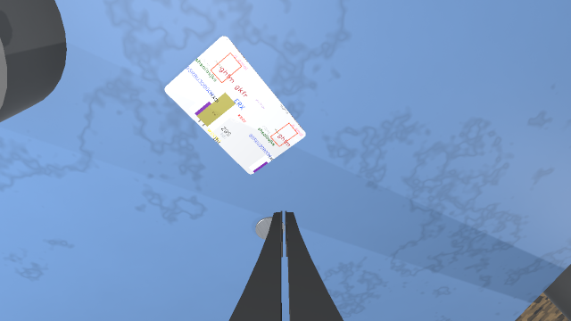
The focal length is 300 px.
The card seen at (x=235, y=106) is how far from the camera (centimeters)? 20.0 cm or so.
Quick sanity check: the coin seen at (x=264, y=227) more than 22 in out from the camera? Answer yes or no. no
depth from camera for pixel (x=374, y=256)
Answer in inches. It's 11.2 in away.
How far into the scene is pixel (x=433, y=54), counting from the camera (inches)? Maybe 7.6 in.
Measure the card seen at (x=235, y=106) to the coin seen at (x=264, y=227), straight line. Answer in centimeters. About 10.9 cm apart.
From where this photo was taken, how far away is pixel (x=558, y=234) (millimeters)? The depth is 288 mm.
